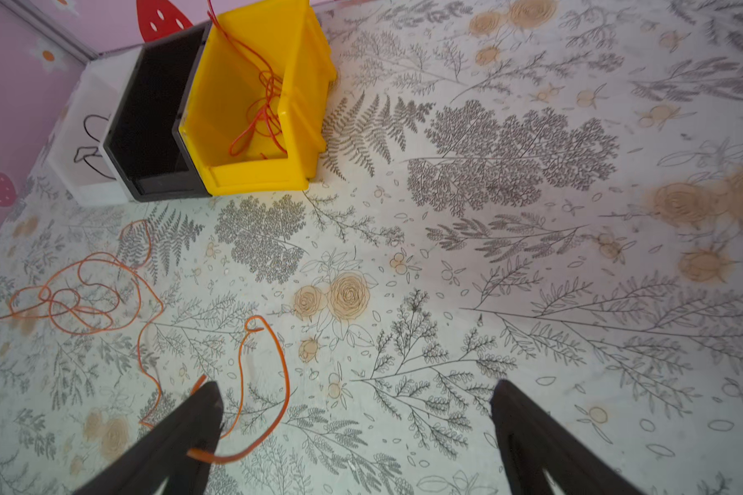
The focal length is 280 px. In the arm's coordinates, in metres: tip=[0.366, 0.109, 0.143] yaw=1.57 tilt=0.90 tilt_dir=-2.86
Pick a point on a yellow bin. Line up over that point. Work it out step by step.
Yellow bin: pixel (276, 25)
Where the gripper would land: (411, 376)
Offset right in the image ≈ -0.106 m
Offset up in the image ≈ 0.323 m
Image right, in the arm's axes = (cos(yaw), sin(yaw)) = (cos(1.57), sin(1.57)) = (0.001, 1.000)
Image up, in the arm's axes = (-sin(yaw), cos(yaw)) = (-1.000, 0.001)
Move = offset right × image right + offset up × image up = -0.106 × (0.001, 1.000) + 0.323 × (-1.000, 0.001) = (-0.323, -0.106) m
Target = tip + move = (0.366, 0.109) + (-0.323, -0.106) = (0.043, 0.003) m
Distance to move = √((-0.323)² + (-0.106)²) = 0.340 m
Lined up before the move (within 0.02 m)? 0.340 ≥ 0.02, so no
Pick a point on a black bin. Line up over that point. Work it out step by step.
Black bin: pixel (149, 155)
Where the gripper would land: (411, 376)
Offset right in the image ≈ -0.302 m
Offset up in the image ≈ 0.237 m
Image right, in the arm's axes = (cos(yaw), sin(yaw)) = (cos(1.57), sin(1.57)) = (0.001, 1.000)
Image up, in the arm's axes = (-sin(yaw), cos(yaw)) = (-1.000, 0.001)
Move = offset right × image right + offset up × image up = -0.302 × (0.001, 1.000) + 0.237 × (-1.000, 0.001) = (-0.237, -0.302) m
Target = tip + move = (0.366, 0.109) + (-0.237, -0.302) = (0.129, -0.193) m
Distance to move = √((-0.237)² + (-0.302)²) = 0.384 m
Lined up before the move (within 0.02 m)? 0.384 ≥ 0.02, so no
